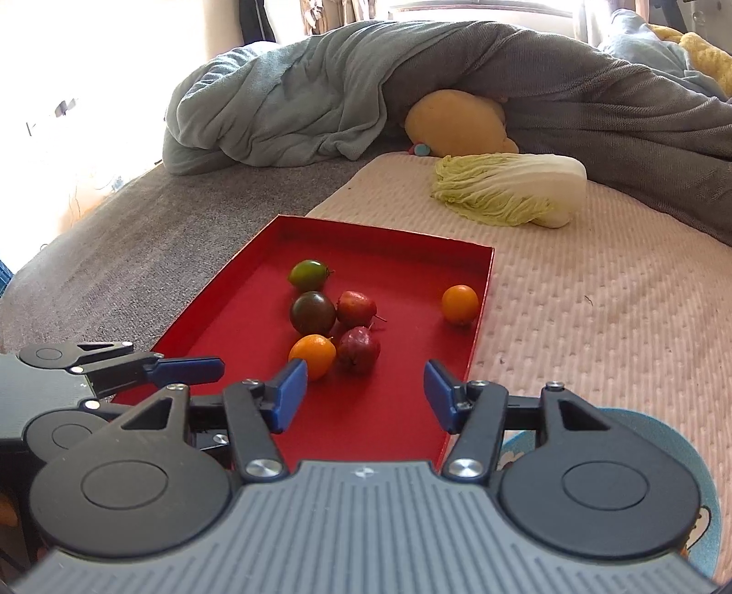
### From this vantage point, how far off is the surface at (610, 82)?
35.6 centimeters

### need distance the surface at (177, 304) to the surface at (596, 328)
41.9 centimeters

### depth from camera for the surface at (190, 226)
48.9 centimeters

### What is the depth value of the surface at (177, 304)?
33.9 centimeters

